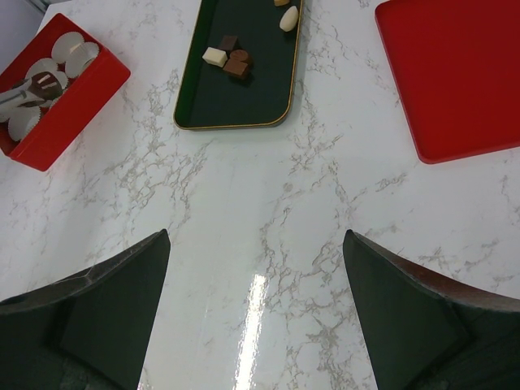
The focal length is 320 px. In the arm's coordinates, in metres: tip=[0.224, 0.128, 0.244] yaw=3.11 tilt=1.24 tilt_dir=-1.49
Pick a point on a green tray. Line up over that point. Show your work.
Green tray: pixel (215, 101)
Where the gripper would land: (326, 282)
Gap right in the picture ≈ -0.144 m
Gap up in the picture ≈ 0.276 m
Picture right, in the arm's axes = (cos(yaw), sin(yaw)) = (cos(3.11), sin(3.11)) = (-1.000, 0.032)
Picture up, in the arm's axes = (-sin(yaw), cos(yaw)) = (-0.032, -1.000)
Move = gap right × picture right + gap up × picture up = -0.144 × (-1.000, 0.032) + 0.276 × (-0.032, -1.000) = (0.135, -0.281) m
New position = tip + move = (0.224, 0.128) + (0.135, -0.281) = (0.359, -0.153) m
Distance to move = √(0.135² + (-0.281)²) = 0.312 m
Lined up before moving (within 0.02 m)? 0.312 ≥ 0.02, so no
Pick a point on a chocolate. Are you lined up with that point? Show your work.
Chocolate: pixel (236, 68)
Where the gripper would land: (326, 282)
Gap right in the picture ≈ -0.103 m
Gap up in the picture ≈ 0.311 m
Picture right, in the arm's axes = (cos(yaw), sin(yaw)) = (cos(3.11), sin(3.11)) = (-1.000, 0.032)
Picture up, in the arm's axes = (-sin(yaw), cos(yaw)) = (-0.032, -1.000)
Move = gap right × picture right + gap up × picture up = -0.103 × (-1.000, 0.032) + 0.311 × (-0.032, -1.000) = (0.093, -0.314) m
New position = tip + move = (0.224, 0.128) + (0.093, -0.314) = (0.317, -0.186) m
Distance to move = √(0.093² + (-0.314)²) = 0.327 m
Lined up (within 0.02 m)? 0.327 ≥ 0.02, so no
